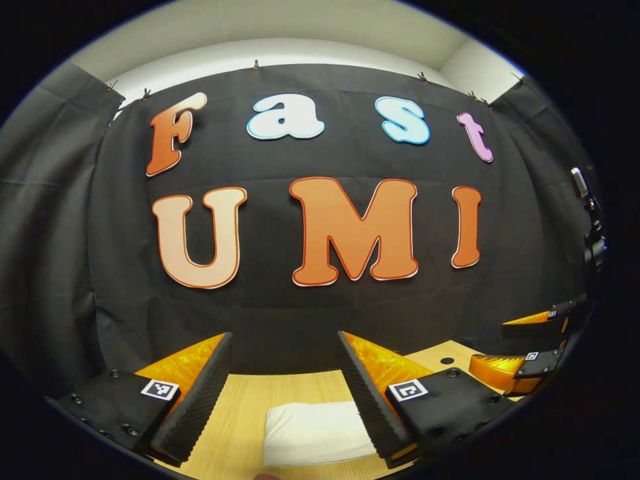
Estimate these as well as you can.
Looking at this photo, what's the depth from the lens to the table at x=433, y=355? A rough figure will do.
Roughly 65 cm.
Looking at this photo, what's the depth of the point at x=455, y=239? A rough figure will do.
Roughly 63 cm.
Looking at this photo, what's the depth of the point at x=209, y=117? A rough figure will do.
Roughly 53 cm.
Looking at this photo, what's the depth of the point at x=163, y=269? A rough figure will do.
Roughly 52 cm.
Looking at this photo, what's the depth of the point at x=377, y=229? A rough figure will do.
Roughly 57 cm.
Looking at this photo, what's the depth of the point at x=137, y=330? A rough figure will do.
Roughly 45 cm.
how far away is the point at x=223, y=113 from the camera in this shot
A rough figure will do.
I'd say 54 cm.
